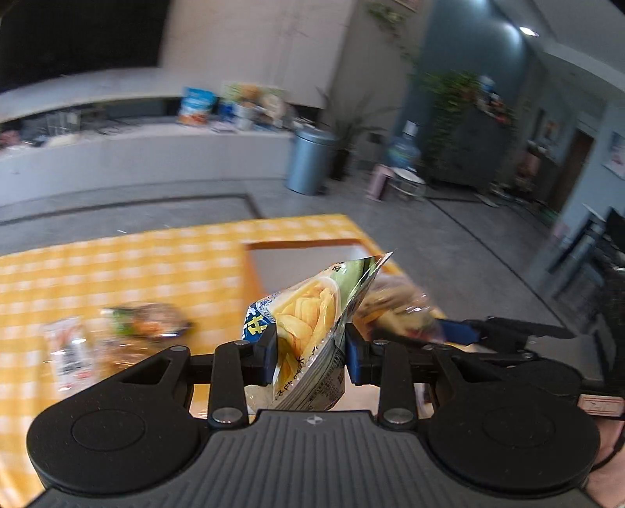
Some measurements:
### Find a chip packet and give the pixel.
(308,312)

